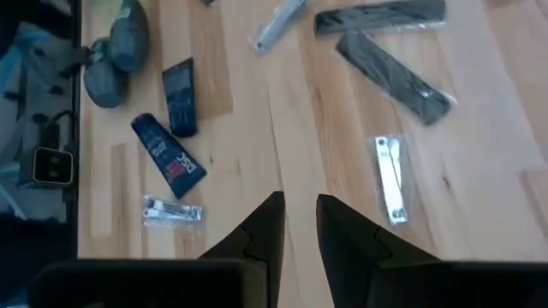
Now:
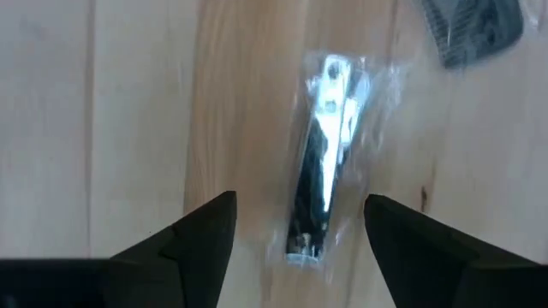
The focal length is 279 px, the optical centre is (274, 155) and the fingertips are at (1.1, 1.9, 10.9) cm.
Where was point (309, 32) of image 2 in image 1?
[364, 131]
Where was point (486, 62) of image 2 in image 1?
[442, 118]
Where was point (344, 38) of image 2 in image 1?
[379, 128]
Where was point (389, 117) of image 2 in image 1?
[412, 151]
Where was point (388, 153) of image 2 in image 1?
[418, 165]
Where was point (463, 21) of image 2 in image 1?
[424, 107]
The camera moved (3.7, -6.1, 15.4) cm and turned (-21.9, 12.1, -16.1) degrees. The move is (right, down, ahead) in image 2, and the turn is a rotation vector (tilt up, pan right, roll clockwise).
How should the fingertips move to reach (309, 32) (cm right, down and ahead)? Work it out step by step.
Same point in image 1: (364, 131)
Lens distortion: small, but the point shifts too little to triangulate reliably
Depth by eye ≈ 11.0 cm
Right of the camera = (x - centre x) * depth / focal length = (309 - 274) * 11.0 / 279 = 1.4 cm
Down from the camera = (y - centre y) * depth / focal length = (32 - 155) * 11.0 / 279 = -4.8 cm
Offset = (right, down, depth) - fingertips = (1.4, -4.8, 11.0) - (1.1, 1.9, 10.9) = (0.3, -6.7, 0.1) cm
Would the fingertips close on that exact spot? no
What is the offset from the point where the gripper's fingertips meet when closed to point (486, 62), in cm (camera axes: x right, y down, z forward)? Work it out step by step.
Same point in image 1: (442, 118)
Lens distortion: small
With the camera's turn undone = (442, 118) rotated by (21.9, -12.1, 16.1) degrees = (400, 52)
Parallax in x = 400 - 486 = -86 px
Pixels from centre = 400 - 274 = 126 px
Depth = (focal length * move right - pixels from centre * move ahead) / parallax = (279 * 3.7 - 126 * 15.4) / (-86) = (1032.3 - 1940.4) / (-86) = -908.1 / (-86) = 10.6 cm
Right of the camera ≈ 8.2 cm
Down from the camera ≈ -3.6 cm
Offset = (right, down, depth) - fingertips = (8.2, -3.6, 10.6) - (1.1, 1.9, 10.9) = (7.1, -5.5, -0.3) cm
Would the fingertips close on that exact spot? no
